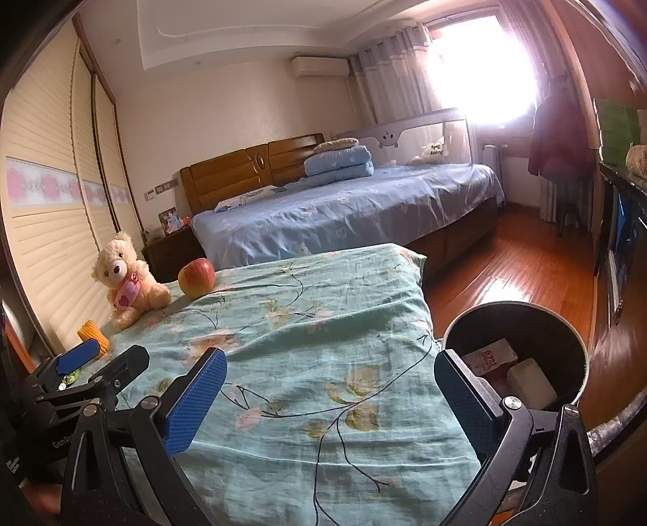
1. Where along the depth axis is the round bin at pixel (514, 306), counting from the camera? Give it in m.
0.283 m
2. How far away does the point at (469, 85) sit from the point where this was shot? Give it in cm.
166.7 cm
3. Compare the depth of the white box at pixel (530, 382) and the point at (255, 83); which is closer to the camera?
the white box at pixel (530, 382)
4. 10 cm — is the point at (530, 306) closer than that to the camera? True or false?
false
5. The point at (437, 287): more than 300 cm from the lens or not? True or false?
false
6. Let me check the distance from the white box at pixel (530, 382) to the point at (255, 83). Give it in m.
3.361 m
